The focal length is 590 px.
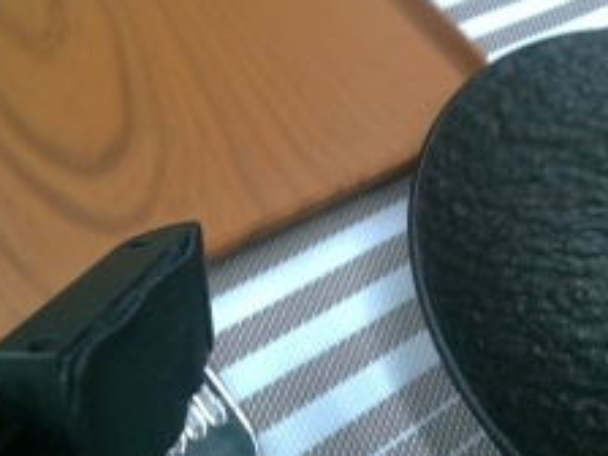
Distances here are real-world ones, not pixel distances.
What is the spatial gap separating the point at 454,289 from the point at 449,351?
22mm

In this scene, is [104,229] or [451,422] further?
[104,229]

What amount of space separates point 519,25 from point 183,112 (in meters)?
0.157

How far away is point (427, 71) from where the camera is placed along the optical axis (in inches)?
9.65

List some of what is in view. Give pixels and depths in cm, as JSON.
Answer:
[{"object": "fork tines", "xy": [207, 416], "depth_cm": 17.7}]

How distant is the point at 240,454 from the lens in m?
0.171

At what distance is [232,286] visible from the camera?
0.199 m

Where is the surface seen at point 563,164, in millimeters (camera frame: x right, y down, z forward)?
(96, -24, 207)

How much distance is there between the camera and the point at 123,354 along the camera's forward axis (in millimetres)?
74

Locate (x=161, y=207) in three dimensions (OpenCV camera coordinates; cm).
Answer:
(-4.7, -0.7, 21.2)

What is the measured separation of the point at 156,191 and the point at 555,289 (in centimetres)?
14.0

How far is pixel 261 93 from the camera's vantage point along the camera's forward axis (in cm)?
24.0

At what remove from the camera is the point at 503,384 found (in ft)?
0.524

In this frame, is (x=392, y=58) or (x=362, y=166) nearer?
(x=362, y=166)

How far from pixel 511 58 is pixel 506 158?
45 mm

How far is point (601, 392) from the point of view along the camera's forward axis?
164 mm

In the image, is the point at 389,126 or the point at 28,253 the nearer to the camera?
the point at 28,253

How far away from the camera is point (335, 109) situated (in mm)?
235
